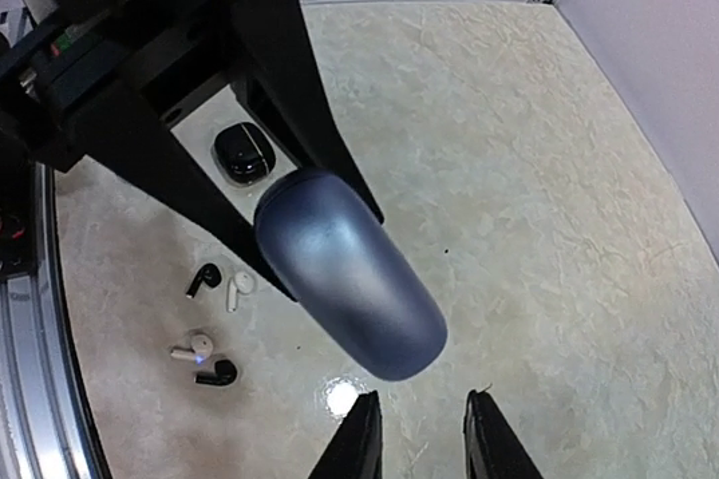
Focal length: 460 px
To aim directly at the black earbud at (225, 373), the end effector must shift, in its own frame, down.
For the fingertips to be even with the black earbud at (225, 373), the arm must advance 135 millimetres.
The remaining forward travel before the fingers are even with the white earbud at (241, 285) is 194 millimetres.
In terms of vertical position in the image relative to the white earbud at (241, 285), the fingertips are further down.
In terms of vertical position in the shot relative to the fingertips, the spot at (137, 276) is further up.
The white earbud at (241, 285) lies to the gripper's left.
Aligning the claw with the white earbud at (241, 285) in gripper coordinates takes 132 millimetres to the left and 120 millimetres down.
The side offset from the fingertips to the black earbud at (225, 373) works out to 134 millimetres to the left.
